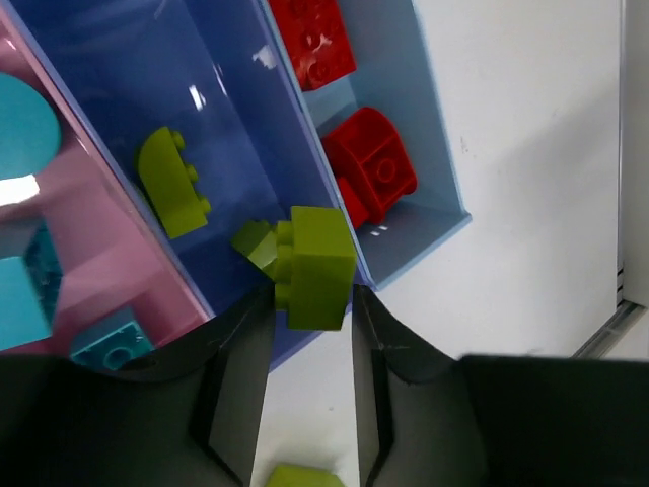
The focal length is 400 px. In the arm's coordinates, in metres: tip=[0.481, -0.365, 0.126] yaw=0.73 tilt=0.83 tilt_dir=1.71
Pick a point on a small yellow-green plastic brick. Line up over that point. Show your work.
Small yellow-green plastic brick: at (256, 240)
Where the gripper would land: (308, 291)
Error right in the image ≈ 0.009 m (measured parallel to the ground, though from here the point appears left of the landing spot)
Error up in the image ≈ 0.005 m
Image right, in the arm's axes = (cos(yaw), sin(yaw)) = (cos(0.73), sin(0.73)) = (0.745, 0.667)
Image up, in the arm's axes = (-sin(yaw), cos(yaw)) = (-0.667, 0.745)
Move = error right × image right + error up × image up = 0.009 × (0.745, 0.667) + 0.005 × (-0.667, 0.745) = (0.003, 0.010) m
New position = tip + move = (0.481, -0.365) + (0.003, 0.010) = (0.484, -0.355) m
Length of the move = √(0.003² + 0.010²) = 0.010 m
Lined up to begin with (within 0.02 m)? 0.010 < 0.02, so yes
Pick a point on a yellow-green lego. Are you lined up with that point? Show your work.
Yellow-green lego: at (181, 208)
Where the gripper would land: (308, 291)
Error right in the image ≈ -0.030 m
Error up in the image ≈ 0.026 m
Image right, in the arm's axes = (cos(yaw), sin(yaw)) = (cos(0.73), sin(0.73)) = (0.745, 0.667)
Image up, in the arm's axes = (-sin(yaw), cos(yaw)) = (-0.667, 0.745)
Move = error right × image right + error up × image up = -0.030 × (0.745, 0.667) + 0.026 × (-0.667, 0.745) = (-0.040, -0.001) m
New position = tip + move = (0.481, -0.365) + (-0.040, -0.001) = (0.441, -0.366) m
Length of the move = √((-0.040)² + (-0.001)²) = 0.040 m
Lined up (within 0.02 m)? 0.040 ≥ 0.02, so no
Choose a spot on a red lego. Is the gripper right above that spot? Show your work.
Red lego: at (366, 152)
Where the gripper would land: (308, 291)
Error right in the image ≈ 0.067 m
Error up in the image ≈ 0.052 m
Image right, in the arm's axes = (cos(yaw), sin(yaw)) = (cos(0.73), sin(0.73)) = (0.745, 0.667)
Image up, in the arm's axes = (-sin(yaw), cos(yaw)) = (-0.667, 0.745)
Move = error right × image right + error up × image up = 0.067 × (0.745, 0.667) + 0.052 × (-0.667, 0.745) = (0.015, 0.083) m
New position = tip + move = (0.481, -0.365) + (0.015, 0.083) = (0.496, -0.282) m
Length of the move = √(0.015² + 0.083²) = 0.084 m
Lined up (within 0.02 m)? 0.084 ≥ 0.02, so no
